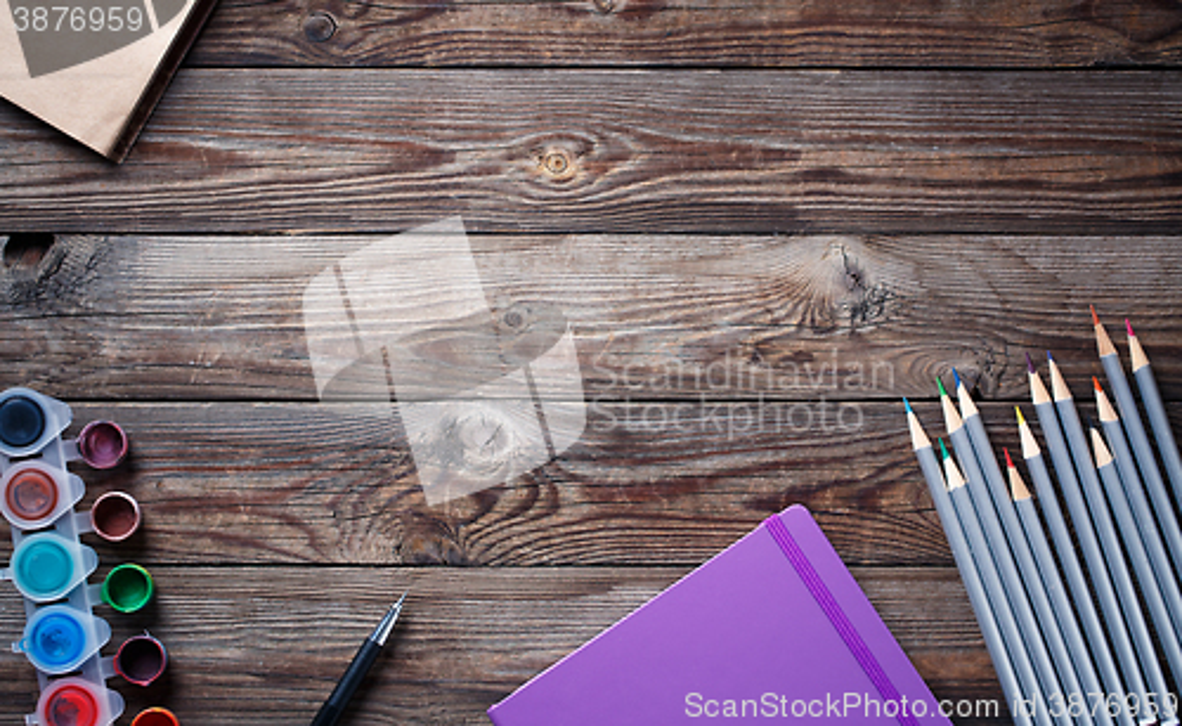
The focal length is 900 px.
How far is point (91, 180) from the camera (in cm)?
31.9
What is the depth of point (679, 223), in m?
0.317
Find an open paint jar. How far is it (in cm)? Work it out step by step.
Position in the image: (62, 639)
Edge pixels: (17, 646), (109, 627)
Span in pixels = sqrt((109 - 17)**2 + (646 - 627)**2) = 94 px
Actual span ~ 3.1 cm
Distance = focal length * actual span / span in pixels = 900 * 3.1 / 94 = 29.7 cm
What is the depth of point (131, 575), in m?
0.305
